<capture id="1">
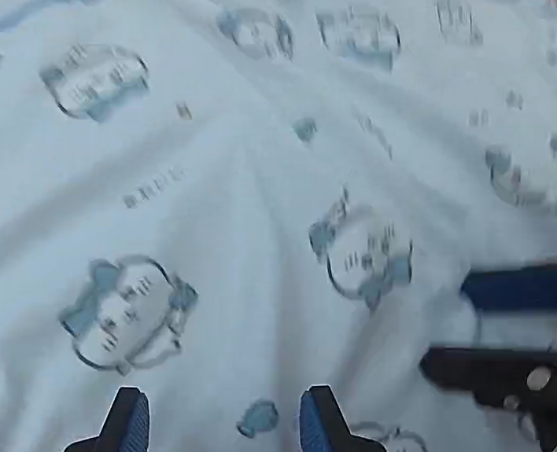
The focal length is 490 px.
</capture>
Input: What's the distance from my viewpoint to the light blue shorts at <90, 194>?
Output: 124 millimetres
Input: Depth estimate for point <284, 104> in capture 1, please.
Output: 150 millimetres
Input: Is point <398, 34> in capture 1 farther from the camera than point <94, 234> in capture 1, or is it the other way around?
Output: Point <398, 34> in capture 1
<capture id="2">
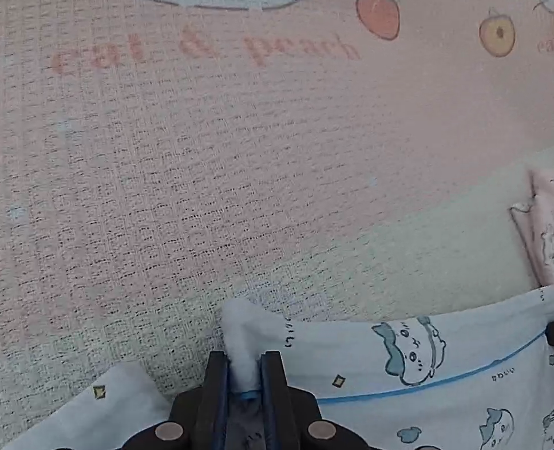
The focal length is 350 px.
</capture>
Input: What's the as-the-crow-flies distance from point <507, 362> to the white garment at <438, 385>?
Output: 69 millimetres
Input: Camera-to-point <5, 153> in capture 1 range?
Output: 121 millimetres
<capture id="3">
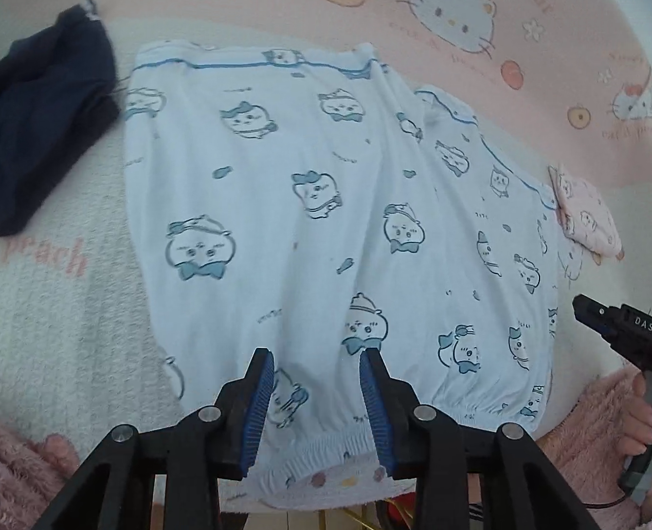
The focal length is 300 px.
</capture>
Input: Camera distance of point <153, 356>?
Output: 132 millimetres
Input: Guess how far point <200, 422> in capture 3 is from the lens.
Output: 64 millimetres
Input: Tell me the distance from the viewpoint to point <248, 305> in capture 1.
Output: 124 millimetres
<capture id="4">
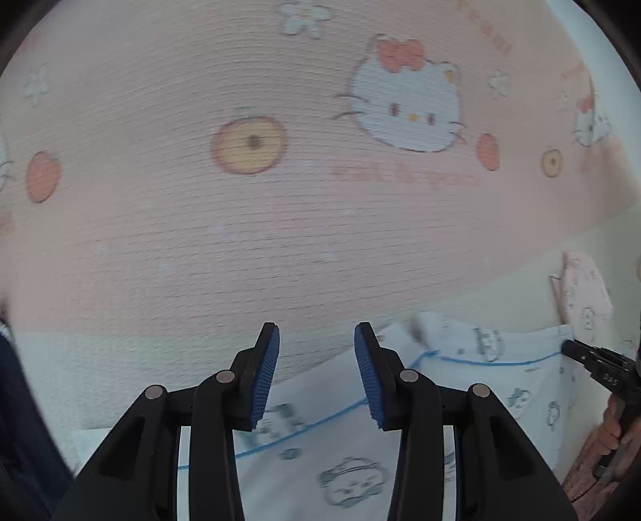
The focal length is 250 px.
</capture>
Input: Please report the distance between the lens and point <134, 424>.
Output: 46 millimetres
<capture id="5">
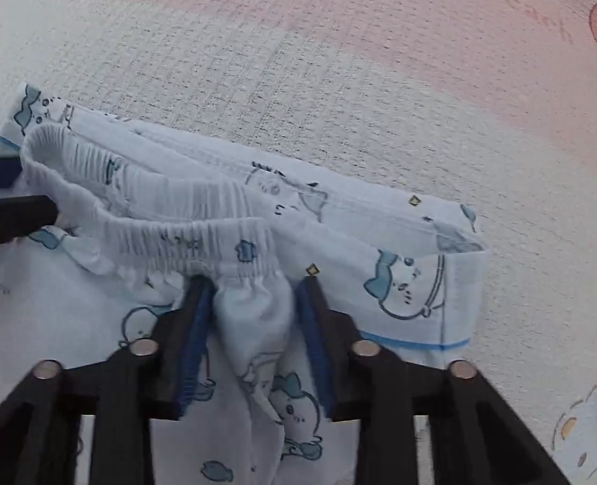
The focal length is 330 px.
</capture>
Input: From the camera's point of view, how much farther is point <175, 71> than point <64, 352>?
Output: 56 millimetres
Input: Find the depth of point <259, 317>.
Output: 106 millimetres
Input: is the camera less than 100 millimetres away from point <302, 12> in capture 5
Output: No
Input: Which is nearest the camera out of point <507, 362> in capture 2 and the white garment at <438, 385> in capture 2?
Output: The white garment at <438, 385> in capture 2
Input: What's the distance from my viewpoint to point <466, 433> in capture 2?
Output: 135 millimetres
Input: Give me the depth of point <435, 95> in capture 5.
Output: 170 millimetres
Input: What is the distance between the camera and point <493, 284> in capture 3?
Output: 221 millimetres
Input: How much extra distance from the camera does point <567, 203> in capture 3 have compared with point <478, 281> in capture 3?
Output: 111 millimetres
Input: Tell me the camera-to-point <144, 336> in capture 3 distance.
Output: 134 millimetres
